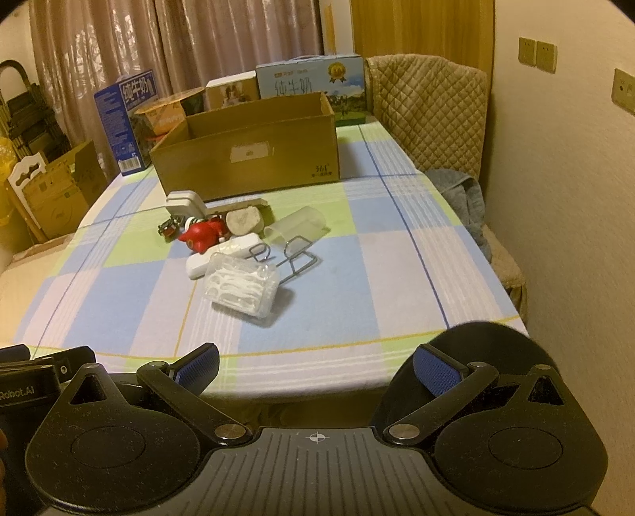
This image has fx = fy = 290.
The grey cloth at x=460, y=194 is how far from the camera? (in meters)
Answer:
0.84 m
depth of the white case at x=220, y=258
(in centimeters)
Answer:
33 cm
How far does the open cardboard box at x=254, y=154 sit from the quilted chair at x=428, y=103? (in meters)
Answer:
0.63 m
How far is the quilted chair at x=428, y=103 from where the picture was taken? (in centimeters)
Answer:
77 cm
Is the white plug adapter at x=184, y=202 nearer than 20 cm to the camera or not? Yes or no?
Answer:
no
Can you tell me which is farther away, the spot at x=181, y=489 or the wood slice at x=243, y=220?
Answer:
the wood slice at x=243, y=220
